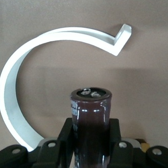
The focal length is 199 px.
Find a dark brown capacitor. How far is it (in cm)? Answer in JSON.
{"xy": [90, 125], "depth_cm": 12.9}
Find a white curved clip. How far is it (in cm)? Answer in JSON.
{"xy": [15, 70], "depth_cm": 21.4}
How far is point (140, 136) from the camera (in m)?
0.240
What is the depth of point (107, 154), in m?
0.140
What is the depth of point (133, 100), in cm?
22.4
